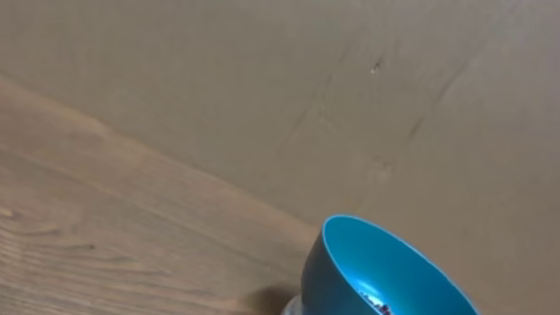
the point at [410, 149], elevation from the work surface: 6.1 inches.
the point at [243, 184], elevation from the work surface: 0.0 inches.
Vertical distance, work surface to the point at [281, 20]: 8.3 inches.
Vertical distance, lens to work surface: 9.5 inches.
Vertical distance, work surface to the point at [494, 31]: 12.8 inches.
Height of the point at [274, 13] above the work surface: 8.4 inches.
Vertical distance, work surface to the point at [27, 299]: 0.0 inches.
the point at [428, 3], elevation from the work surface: 12.2 inches.
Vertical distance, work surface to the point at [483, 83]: 10.7 inches.
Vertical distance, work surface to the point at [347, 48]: 8.8 inches.
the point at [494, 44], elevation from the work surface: 12.4 inches.
